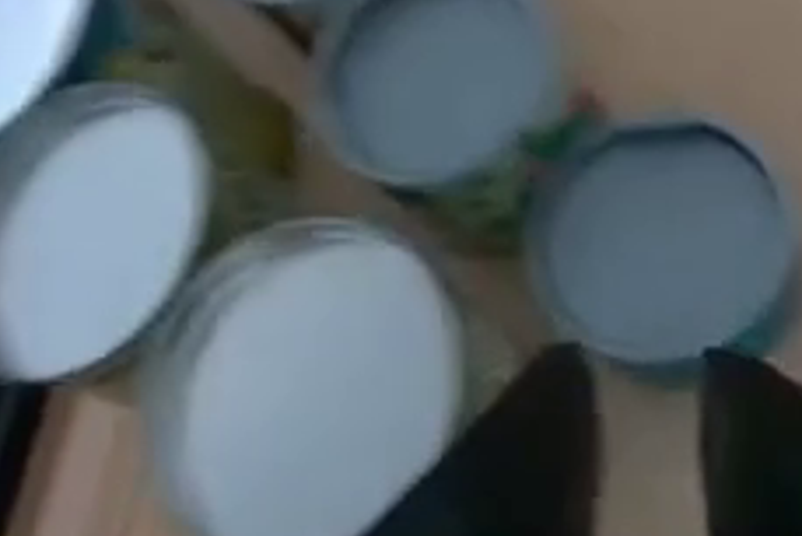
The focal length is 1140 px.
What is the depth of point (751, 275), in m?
0.257
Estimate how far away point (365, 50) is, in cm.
28.4
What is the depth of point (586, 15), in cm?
33.4
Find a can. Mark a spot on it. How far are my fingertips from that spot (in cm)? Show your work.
Where the fingertips would meet: pixel (666, 411), depth: about 11.0 cm
Can: pixel (450, 103), depth: about 27.3 cm
Forward = object depth - fingertip depth = 27.3 - 11.0 = 16.3 cm
Right of the fingertips: about -3.7 cm
Down from the fingertips: about -4.5 cm
Distance = sqrt(forward^2 + right^2 + down^2) = sqrt(16.3^2 + (-3.7)^2 + (-4.5)^2) = 17.3 cm
